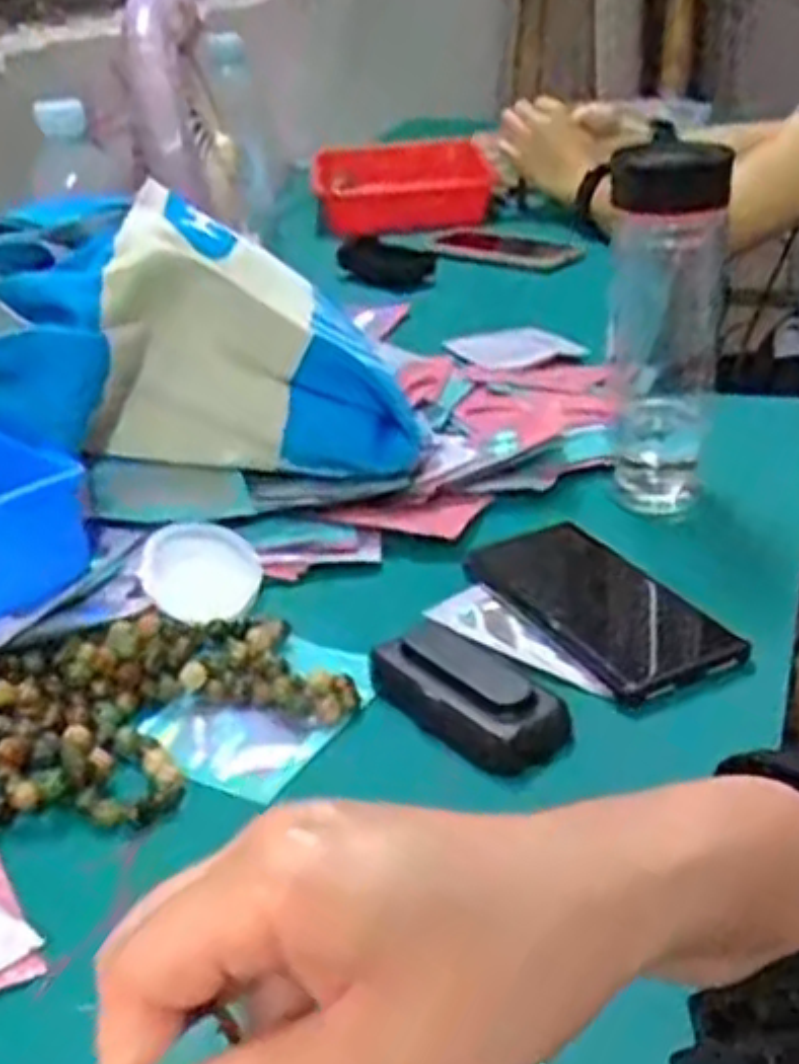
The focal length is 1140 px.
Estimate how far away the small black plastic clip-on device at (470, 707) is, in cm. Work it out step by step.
Opposite edges: (383, 643), (552, 762)
True size ≈ 9.7 cm
Size in the image = √((552 - 383)² + (762 - 643)²) = 207 px
Depth = focal length · true size / size in the image = 1140 · 9.7 / 207 = 53.4 cm
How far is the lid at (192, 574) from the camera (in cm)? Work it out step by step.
Opposite edges: (136, 572), (262, 572)
True size ≈ 7.2 cm
Size in the image = 262 - 136 = 126 px
Depth = focal length · true size / size in the image = 1140 · 7.2 / 126 = 65.1 cm
